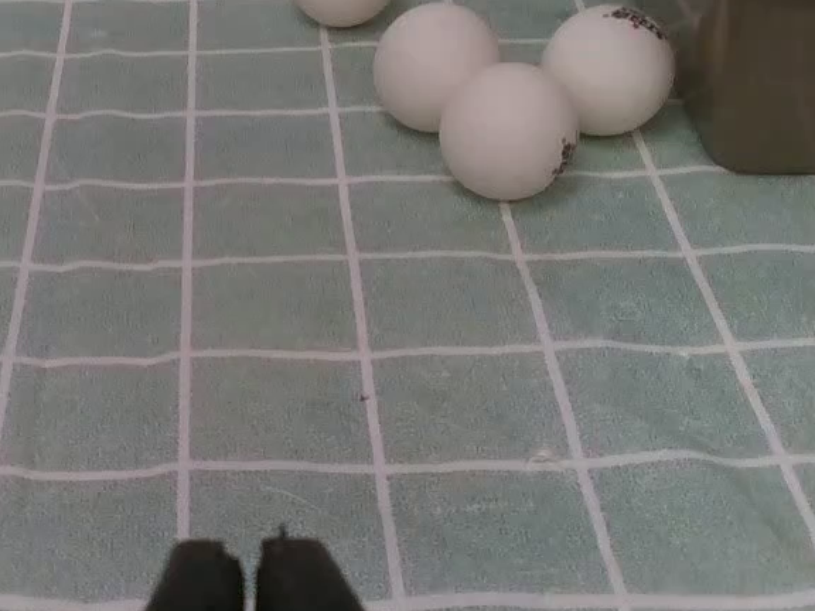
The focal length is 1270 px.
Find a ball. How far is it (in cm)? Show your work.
Position in the image: (437, 43)
Opposite edges: (386, 108), (471, 12)
Span in pixels = sqrt((471 - 386)^2 + (108 - 12)^2) = 128 px
True span: about 3.9 cm
Depth = focal length * true span / span in pixels = 1270 * 3.9 / 128 = 38.7 cm
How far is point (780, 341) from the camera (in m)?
0.339
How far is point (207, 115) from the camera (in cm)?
42.1
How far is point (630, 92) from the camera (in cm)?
38.9
